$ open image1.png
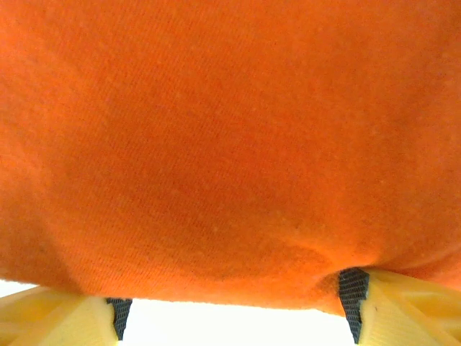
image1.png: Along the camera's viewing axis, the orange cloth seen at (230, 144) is 72 mm out.
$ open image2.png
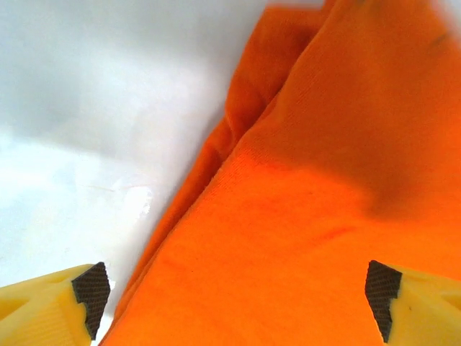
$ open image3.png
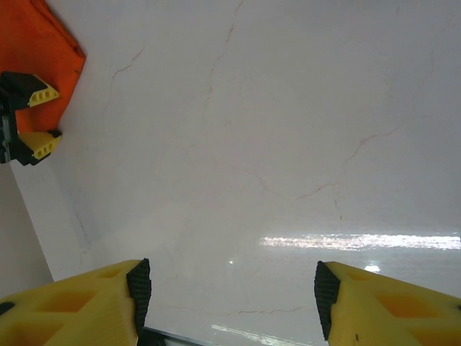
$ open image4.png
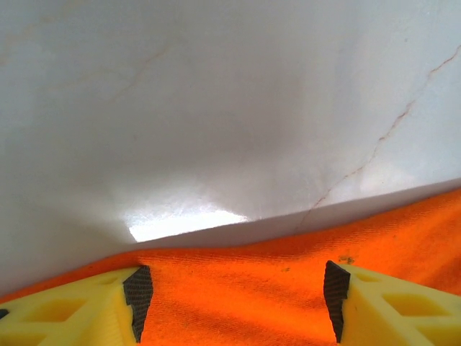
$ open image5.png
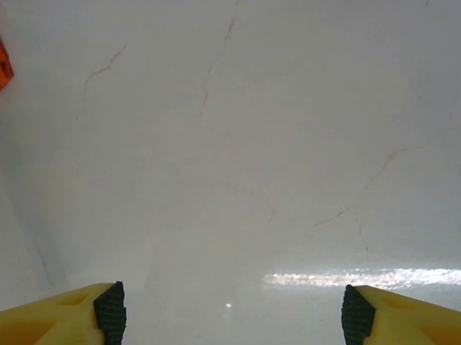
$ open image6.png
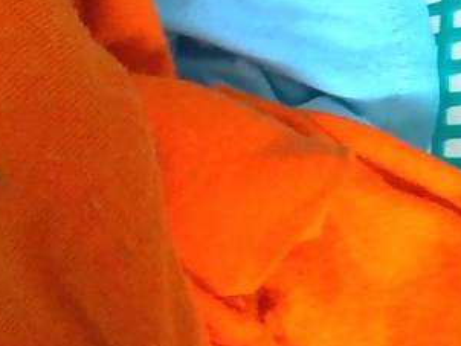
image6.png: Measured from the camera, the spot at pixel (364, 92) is 180 mm away.
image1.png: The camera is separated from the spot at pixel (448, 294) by 69 mm.
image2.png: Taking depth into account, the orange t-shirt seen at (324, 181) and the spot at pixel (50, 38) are 120 mm apart.
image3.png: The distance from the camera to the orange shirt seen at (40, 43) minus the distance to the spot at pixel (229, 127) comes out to 105 mm.
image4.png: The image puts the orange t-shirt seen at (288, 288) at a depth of 115 mm.
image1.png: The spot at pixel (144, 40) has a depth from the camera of 62 mm.
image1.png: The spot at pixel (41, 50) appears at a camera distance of 62 mm.
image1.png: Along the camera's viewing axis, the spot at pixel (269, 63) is 69 mm out.
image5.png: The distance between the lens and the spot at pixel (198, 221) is 351 mm.
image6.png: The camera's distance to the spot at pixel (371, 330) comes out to 164 mm.
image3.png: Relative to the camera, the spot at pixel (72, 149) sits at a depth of 472 mm.
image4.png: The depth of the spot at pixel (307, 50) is 81 mm.
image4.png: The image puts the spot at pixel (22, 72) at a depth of 60 mm.
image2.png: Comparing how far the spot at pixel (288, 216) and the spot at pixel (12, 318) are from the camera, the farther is the spot at pixel (288, 216).
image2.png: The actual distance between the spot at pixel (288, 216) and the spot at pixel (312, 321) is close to 70 mm.
